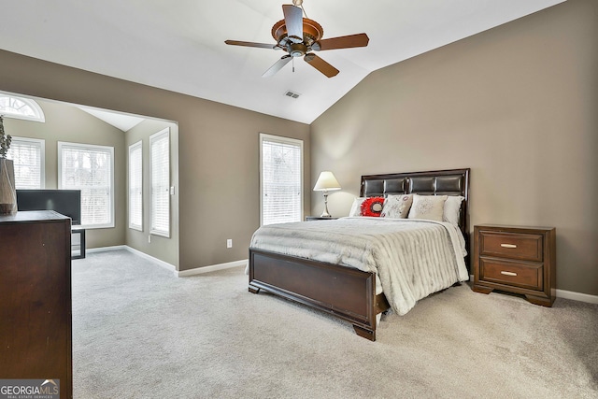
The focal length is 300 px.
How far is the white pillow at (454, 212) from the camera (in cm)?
368.6
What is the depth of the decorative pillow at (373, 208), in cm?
425.4
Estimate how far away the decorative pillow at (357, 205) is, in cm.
450.2
